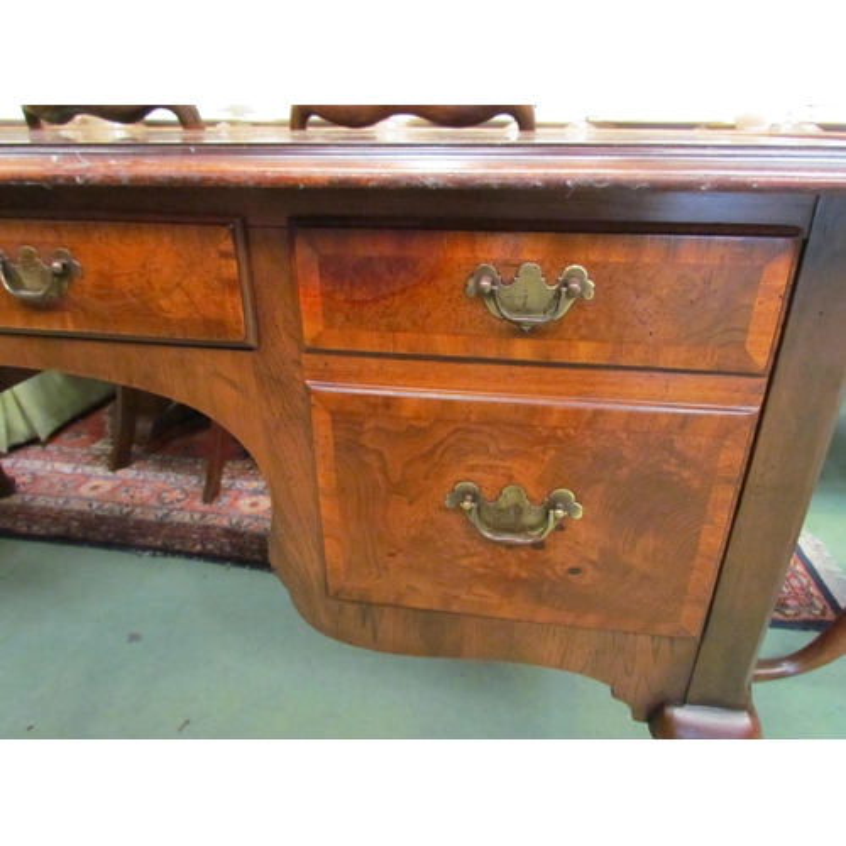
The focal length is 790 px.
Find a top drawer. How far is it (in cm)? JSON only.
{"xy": [603, 327], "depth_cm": 54.9}
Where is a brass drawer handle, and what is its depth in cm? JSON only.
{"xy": [513, 513], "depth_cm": 61.7}
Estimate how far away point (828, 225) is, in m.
0.51
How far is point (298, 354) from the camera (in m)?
0.60
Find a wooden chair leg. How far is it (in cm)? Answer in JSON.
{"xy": [124, 427], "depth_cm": 142.0}
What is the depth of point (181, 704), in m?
0.95
